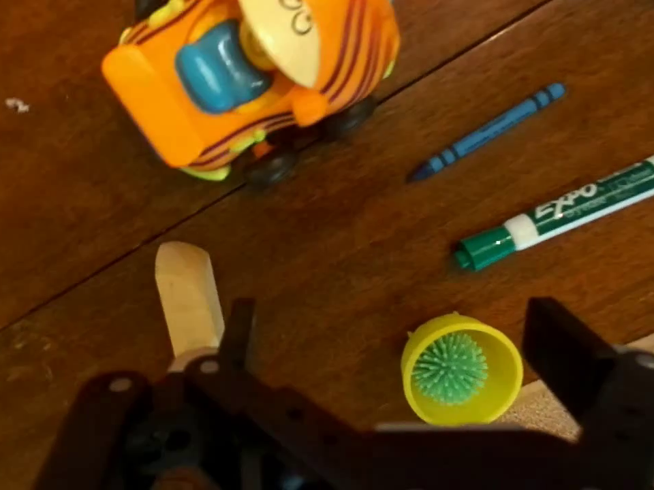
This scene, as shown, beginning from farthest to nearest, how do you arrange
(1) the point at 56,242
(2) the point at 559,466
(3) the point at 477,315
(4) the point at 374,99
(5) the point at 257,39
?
1. (3) the point at 477,315
2. (1) the point at 56,242
3. (4) the point at 374,99
4. (5) the point at 257,39
5. (2) the point at 559,466

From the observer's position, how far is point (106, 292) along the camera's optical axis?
26.6 cm

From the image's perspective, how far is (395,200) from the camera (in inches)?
10.44

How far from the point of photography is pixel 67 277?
0.859ft

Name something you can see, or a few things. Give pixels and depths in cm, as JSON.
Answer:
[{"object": "block", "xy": [189, 299], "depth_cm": 24.3}, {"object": "toy car", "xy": [229, 88], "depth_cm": 19.1}, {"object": "lime-green bowl", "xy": [503, 371], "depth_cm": 26.0}]

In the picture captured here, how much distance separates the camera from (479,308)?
0.931ft

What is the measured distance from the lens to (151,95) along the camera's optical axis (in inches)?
7.29

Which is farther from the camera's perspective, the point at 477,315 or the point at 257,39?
the point at 477,315

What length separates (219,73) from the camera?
18.8cm

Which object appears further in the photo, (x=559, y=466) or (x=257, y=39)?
(x=257, y=39)

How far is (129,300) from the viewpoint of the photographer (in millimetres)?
268

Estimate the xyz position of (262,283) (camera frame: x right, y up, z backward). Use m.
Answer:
(-0.035, -0.021, -0.271)

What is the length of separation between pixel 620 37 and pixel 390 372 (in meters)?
0.208

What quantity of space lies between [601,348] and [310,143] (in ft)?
0.541

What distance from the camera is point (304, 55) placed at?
0.184 meters

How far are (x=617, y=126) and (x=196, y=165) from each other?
212mm

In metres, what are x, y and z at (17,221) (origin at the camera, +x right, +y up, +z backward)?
(-0.161, 0.012, -0.252)

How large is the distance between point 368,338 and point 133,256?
0.137 meters
